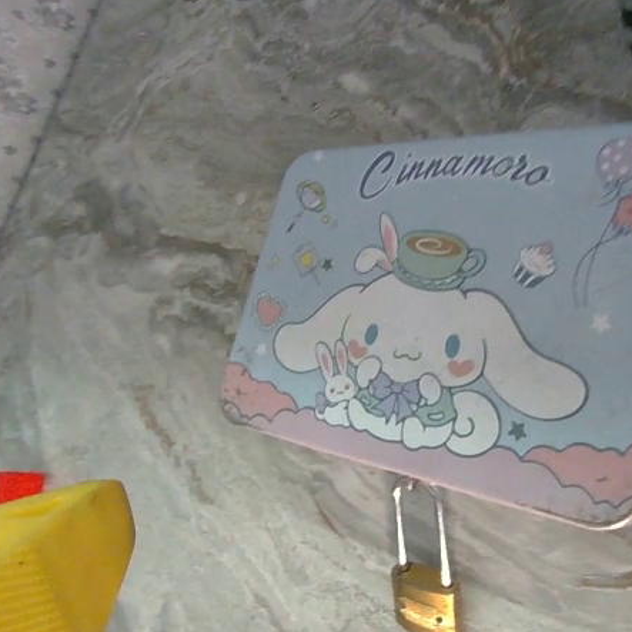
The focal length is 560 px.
Query: right or left: where does the lavender tin at (467, 323) have to go to get to the small red block at (10, 488)?
Result: left
Query: The small red block at (10, 488) won't move. To reach it, does the lavender tin at (467, 323) go up or down in the image?
Result: down
Query: With the camera as the reference point, is the small red block at (10, 488) closer or farther than the lavender tin at (467, 323)?
Result: farther
